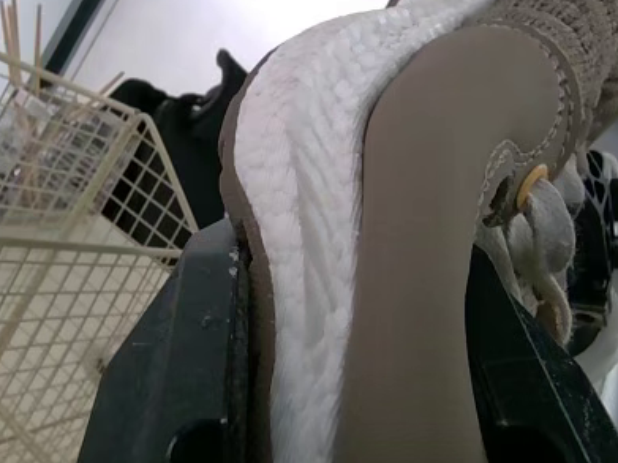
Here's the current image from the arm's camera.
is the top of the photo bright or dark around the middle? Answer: bright, almost washed out
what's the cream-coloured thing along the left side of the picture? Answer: it's a wire basket with a grid pattern.
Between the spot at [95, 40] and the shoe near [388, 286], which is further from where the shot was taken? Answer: The spot at [95, 40]
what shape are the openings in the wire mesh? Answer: roughly square
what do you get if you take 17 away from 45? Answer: 28
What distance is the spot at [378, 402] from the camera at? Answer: Roughly 62 millimetres
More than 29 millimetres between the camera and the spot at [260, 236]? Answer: Yes
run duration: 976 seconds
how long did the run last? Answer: 976 seconds
